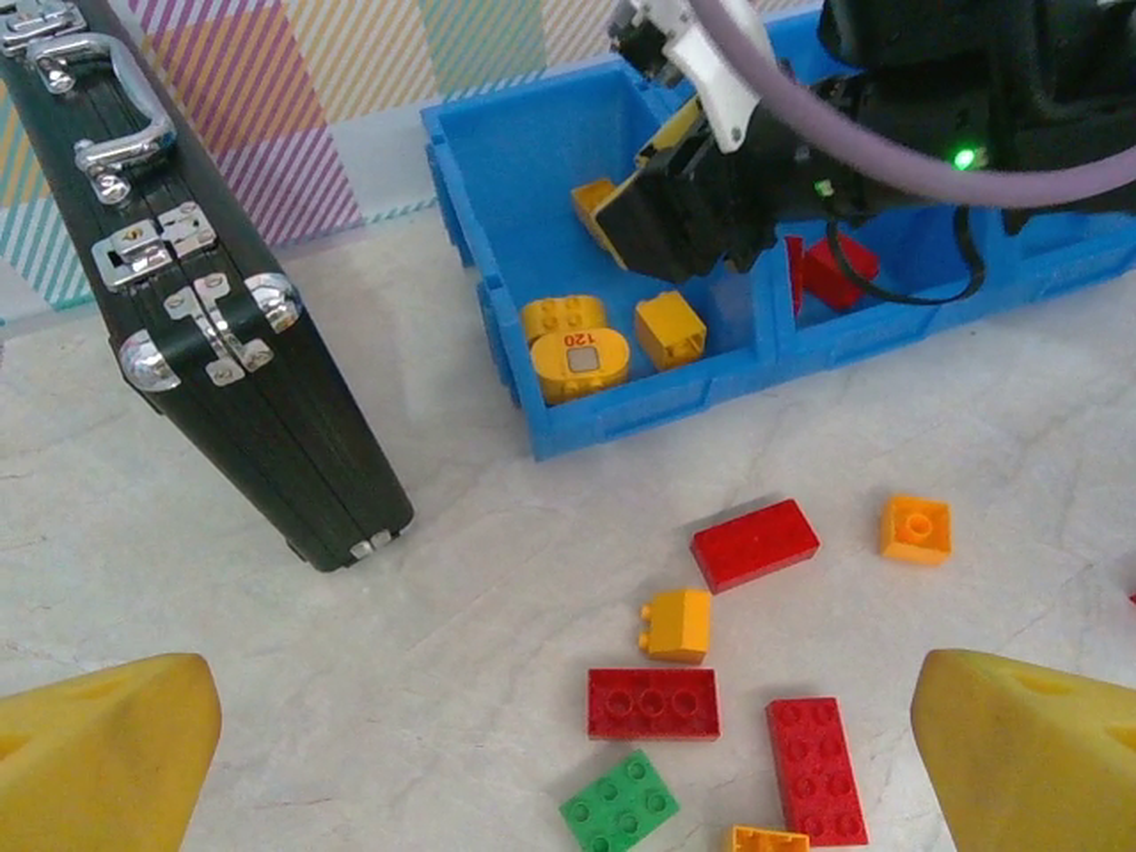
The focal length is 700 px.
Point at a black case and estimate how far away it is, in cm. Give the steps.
Pixel: (215, 338)
Edges: (108, 328), (256, 231)
Size in pixels = sqrt((256 - 108)^2 + (328 - 231)^2) = 177 px
Actual size ≈ 6.3 cm
Distance from the camera = focal length * actual size / size in pixels = 700 * 6.3 / 177 = 24.9 cm
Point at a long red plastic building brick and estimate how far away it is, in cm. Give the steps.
Pixel: (806, 728)
Edges: (780, 781), (851, 765)
Size in pixels = sqrt((851 - 780)^2 + (781 - 765)^2) = 73 px
Actual size ≈ 3.5 cm
Distance from the camera = focal length * actual size / size in pixels = 700 * 3.5 / 73 = 33.6 cm
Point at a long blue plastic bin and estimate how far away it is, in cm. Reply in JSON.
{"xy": [510, 151], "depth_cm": 49.6}
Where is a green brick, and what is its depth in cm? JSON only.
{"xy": [625, 803], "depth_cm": 32.3}
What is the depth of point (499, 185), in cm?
51.5
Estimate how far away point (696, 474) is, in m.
0.433
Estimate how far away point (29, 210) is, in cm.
49.8
